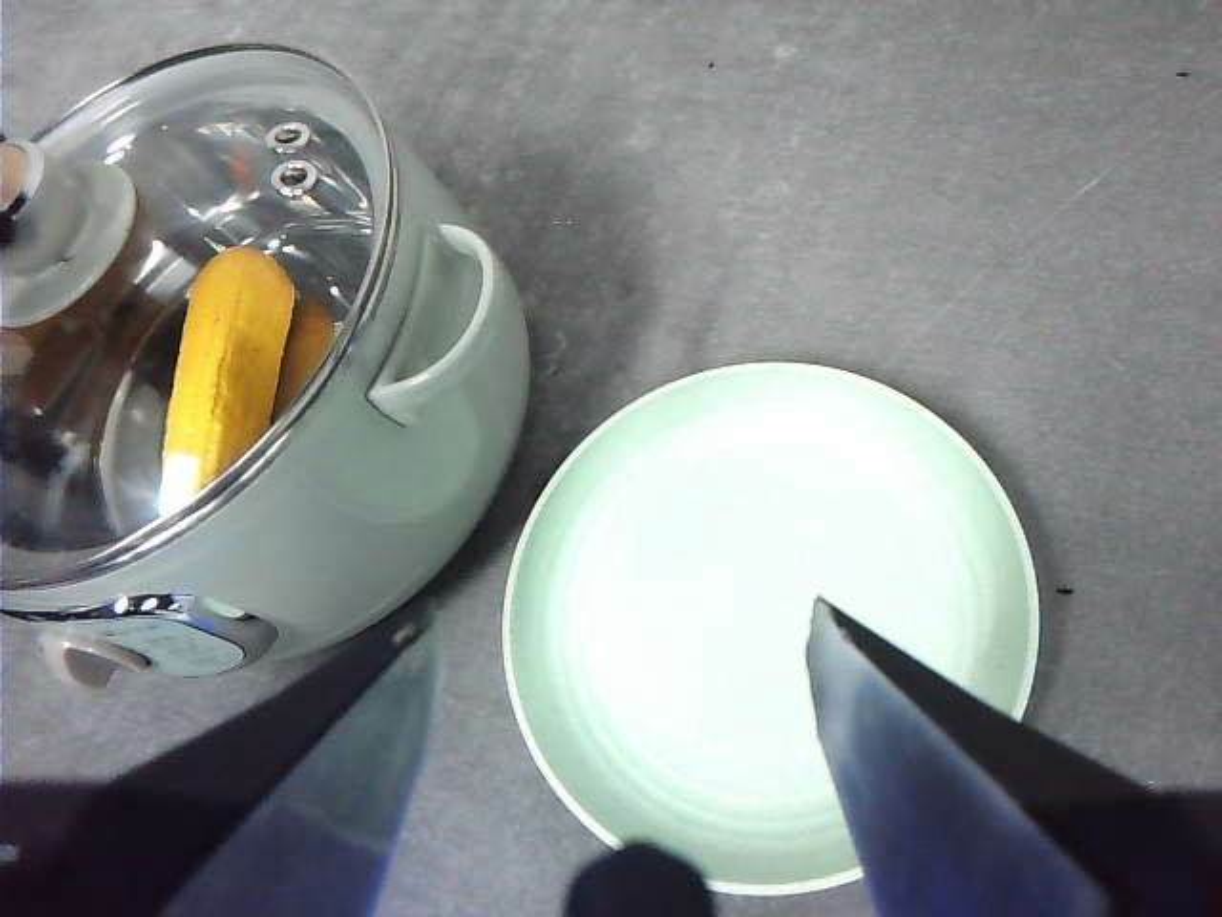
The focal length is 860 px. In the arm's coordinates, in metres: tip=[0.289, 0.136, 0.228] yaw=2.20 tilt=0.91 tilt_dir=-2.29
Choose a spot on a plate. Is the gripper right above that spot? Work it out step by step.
Plate: at (757, 488)
Going straight down, the gripper lands at: (778, 804)
Gap right in the picture ≈ 0.001 m
Gap up in the picture ≈ 0.124 m
Picture right, in the arm's axes = (cos(yaw), sin(yaw)) = (cos(2.20), sin(2.20)) = (-0.589, 0.808)
Picture up, in the arm's axes = (-sin(yaw), cos(yaw)) = (-0.808, -0.589)
Move = gap right × picture right + gap up × picture up = 0.001 × (-0.589, 0.808) + 0.124 × (-0.808, -0.589) = (-0.101, -0.072) m
Goal = tip + move = (0.289, 0.136) + (-0.101, -0.072) = (0.188, 0.064) m
Length of the move = √((-0.101)² + (-0.072)²) = 0.124 m
Lined up (within 0.02 m)? 0.124 ≥ 0.02, so no
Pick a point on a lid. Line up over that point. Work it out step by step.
Lid: at (252, 148)
Going straight down, the gripper lands at: (778, 804)
Gap right in the picture ≈ -0.191 m
Gap up in the picture ≈ 0.251 m
Picture right, in the arm's axes = (cos(yaw), sin(yaw)) = (cos(2.20), sin(2.20)) = (-0.589, 0.808)
Picture up, in the arm's axes = (-sin(yaw), cos(yaw)) = (-0.808, -0.589)
Move = gap right × picture right + gap up × picture up = -0.191 × (-0.589, 0.808) + 0.251 × (-0.808, -0.589) = (-0.090, -0.302) m
Goal = tip + move = (0.289, 0.136) + (-0.090, -0.302) = (0.199, -0.166) m
Length of the move = √((-0.090)² + (-0.302)²) = 0.315 m
Already lined up (within 0.02 m)? 0.315 ≥ 0.02, so no
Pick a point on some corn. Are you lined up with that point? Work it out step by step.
Corn: at (239, 310)
Going straight down, the gripper lands at: (778, 804)
Gap right in the picture ≈ -0.215 m
Gap up in the picture ≈ 0.202 m
Picture right, in the arm's axes = (cos(yaw), sin(yaw)) = (cos(2.20), sin(2.20)) = (-0.589, 0.808)
Picture up, in the arm's axes = (-sin(yaw), cos(yaw)) = (-0.808, -0.589)
Move = gap right × picture right + gap up × picture up = -0.215 × (-0.589, 0.808) + 0.202 × (-0.808, -0.589) = (-0.037, -0.293) m
Goal = tip + move = (0.289, 0.136) + (-0.037, -0.293) = (0.252, -0.157) m
Length of the move = √((-0.037)² + (-0.293)²) = 0.295 m
Lined up (within 0.02 m)? 0.295 ≥ 0.02, so no
